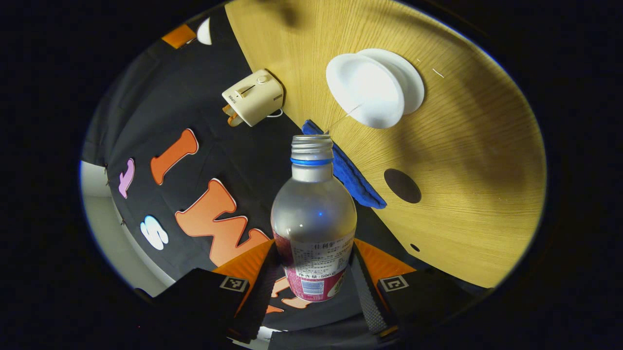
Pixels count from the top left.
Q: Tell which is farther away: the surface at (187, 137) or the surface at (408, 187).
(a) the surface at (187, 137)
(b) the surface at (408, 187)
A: (a) the surface at (187, 137)
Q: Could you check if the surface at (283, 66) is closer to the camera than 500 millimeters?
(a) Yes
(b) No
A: (a) Yes
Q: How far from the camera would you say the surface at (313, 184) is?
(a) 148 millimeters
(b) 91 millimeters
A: (b) 91 millimeters
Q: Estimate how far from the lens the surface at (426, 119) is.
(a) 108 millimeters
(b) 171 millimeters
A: (a) 108 millimeters
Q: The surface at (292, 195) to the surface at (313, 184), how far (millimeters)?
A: 14 millimeters
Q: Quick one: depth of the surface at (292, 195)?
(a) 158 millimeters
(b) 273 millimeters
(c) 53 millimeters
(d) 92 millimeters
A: (d) 92 millimeters
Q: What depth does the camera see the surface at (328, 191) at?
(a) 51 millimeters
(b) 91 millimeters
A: (b) 91 millimeters
